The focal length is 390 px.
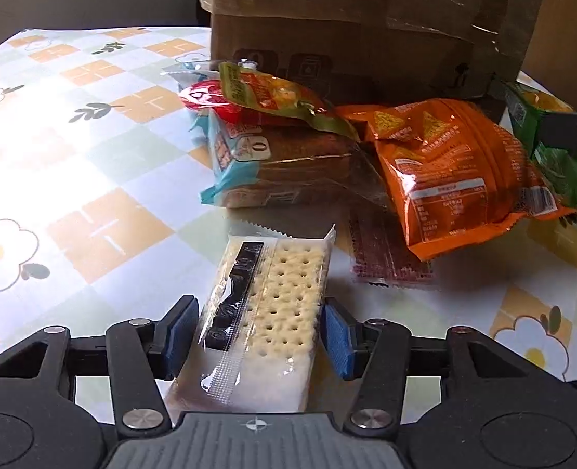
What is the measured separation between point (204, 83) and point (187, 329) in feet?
0.510

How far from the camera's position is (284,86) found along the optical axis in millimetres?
217

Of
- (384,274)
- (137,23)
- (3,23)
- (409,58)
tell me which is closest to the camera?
(384,274)

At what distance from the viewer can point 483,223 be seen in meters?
0.194

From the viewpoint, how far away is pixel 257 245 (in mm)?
160

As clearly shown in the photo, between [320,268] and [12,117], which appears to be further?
[12,117]

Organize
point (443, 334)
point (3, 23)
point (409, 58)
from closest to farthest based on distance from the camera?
point (443, 334), point (409, 58), point (3, 23)

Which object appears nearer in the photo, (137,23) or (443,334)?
(443,334)

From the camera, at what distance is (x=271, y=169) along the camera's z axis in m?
0.195

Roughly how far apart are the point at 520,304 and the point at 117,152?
0.909 feet

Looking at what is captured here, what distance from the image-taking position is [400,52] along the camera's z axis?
0.922ft

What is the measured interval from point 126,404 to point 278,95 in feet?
0.600

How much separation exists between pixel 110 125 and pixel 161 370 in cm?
23.7

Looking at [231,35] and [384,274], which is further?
[231,35]

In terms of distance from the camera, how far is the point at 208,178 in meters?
0.239

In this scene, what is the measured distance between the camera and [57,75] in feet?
1.079

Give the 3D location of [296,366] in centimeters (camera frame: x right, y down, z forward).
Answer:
(0.3, 4.2, 12.0)

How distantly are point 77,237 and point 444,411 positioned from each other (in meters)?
0.193

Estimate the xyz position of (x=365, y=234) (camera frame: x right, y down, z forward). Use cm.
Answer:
(4.4, 0.0, 22.1)

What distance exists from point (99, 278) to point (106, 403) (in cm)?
6.6

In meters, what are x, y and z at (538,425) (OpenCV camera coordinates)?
(0.046, 0.035, 0.054)

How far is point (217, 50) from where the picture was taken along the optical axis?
27.0cm

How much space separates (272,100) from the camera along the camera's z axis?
0.666 feet
